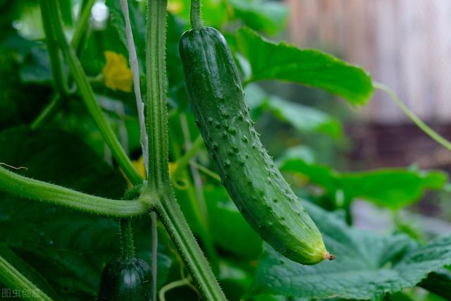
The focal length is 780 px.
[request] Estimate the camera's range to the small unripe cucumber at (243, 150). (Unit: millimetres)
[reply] 348 millimeters
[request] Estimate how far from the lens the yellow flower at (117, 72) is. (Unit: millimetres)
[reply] 476 millimeters
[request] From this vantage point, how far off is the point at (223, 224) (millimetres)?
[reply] 566 millimeters
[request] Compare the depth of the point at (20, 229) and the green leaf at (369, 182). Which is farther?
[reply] the green leaf at (369, 182)
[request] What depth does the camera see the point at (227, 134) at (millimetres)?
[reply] 348 millimeters
